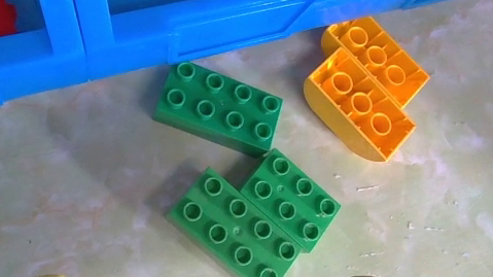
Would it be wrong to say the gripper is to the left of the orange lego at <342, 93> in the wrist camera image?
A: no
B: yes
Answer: A: no
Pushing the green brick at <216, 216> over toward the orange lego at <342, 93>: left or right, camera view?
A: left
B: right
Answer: B: right
